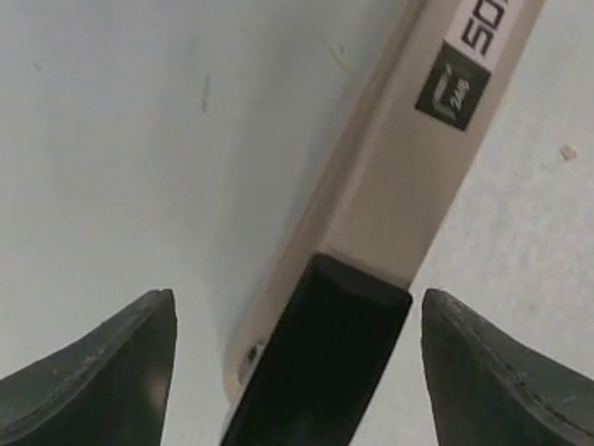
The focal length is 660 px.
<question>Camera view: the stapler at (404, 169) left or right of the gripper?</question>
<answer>right</answer>
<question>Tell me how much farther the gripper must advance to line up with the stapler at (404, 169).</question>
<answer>0.024m</answer>
